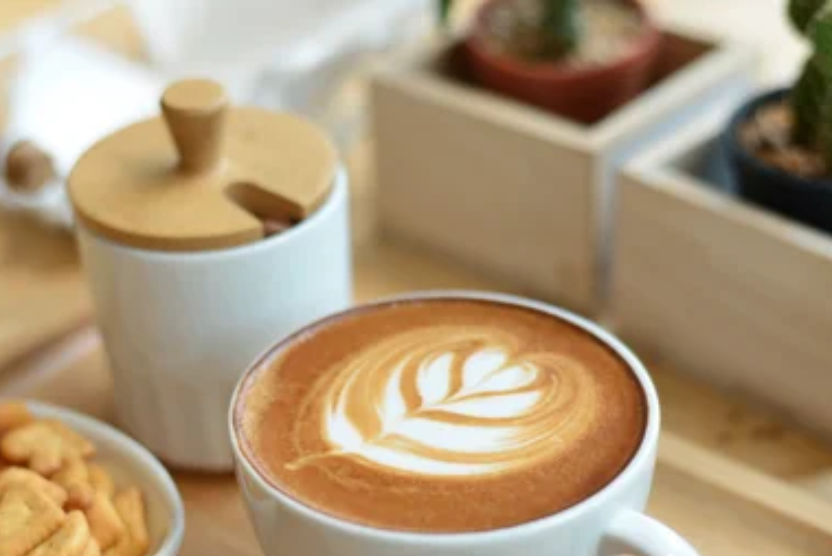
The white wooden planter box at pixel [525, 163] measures 9.5 centimetres across.
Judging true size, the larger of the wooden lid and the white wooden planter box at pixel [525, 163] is the white wooden planter box.
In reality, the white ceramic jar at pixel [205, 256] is 8.3 centimetres wide.
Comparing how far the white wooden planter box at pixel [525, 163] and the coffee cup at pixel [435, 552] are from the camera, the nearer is the coffee cup.
